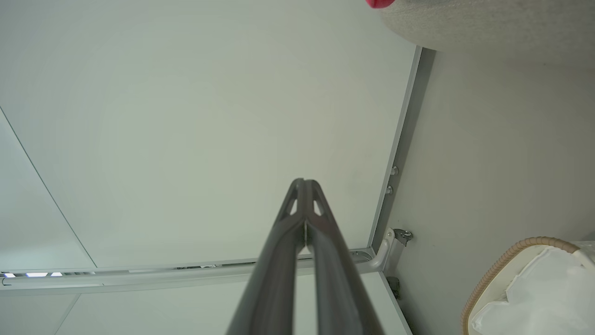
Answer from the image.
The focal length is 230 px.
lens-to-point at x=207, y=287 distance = 82.2 centimeters
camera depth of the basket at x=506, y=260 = 33.0 centimeters
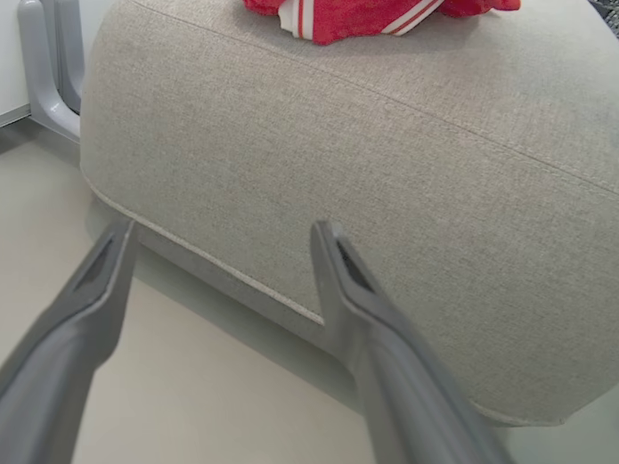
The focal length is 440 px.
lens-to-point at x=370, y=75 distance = 34.3 centimeters
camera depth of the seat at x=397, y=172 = 33.9 centimeters
